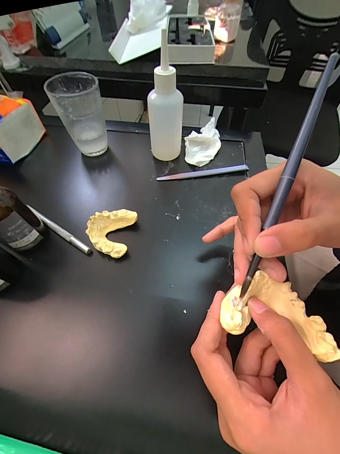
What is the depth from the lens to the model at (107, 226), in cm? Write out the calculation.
Opposite edges: (87, 221), (136, 221)
Real span across the line of sight ≈ 5.7 cm
Span in the image = 136 − 87 = 49 px
Focal length ≈ 200 px
Depth = focal length × real span ÷ span in the image = 200 × 5.7 ÷ 49 = 23.3 cm
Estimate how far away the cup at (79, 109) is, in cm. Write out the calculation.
Opposite edges: (61, 73), (103, 153)
Real span across the line of sight ≈ 13.4 cm
Span in the image = √((103 − 61)² + (153 − 73)²) = 90 px
Depth = focal length × real span ÷ span in the image = 200 × 13.4 ÷ 90 = 29.8 cm
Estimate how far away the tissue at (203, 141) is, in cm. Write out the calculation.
Opposite edges: (214, 117), (187, 163)
Real span across the line of sight ≈ 8.8 cm
Span in the image = √((214 − 187)² + (163 − 117)²) = 53 px
Depth = focal length × real span ÷ span in the image = 200 × 8.8 ÷ 53 = 33.2 cm
